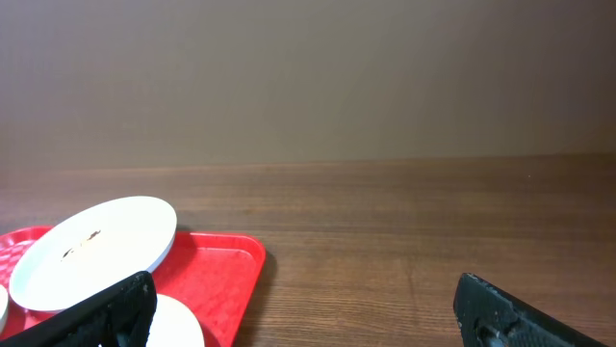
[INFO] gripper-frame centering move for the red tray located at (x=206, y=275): left: 114 mm, then down: 183 mm
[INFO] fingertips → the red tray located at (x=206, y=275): 296 mm
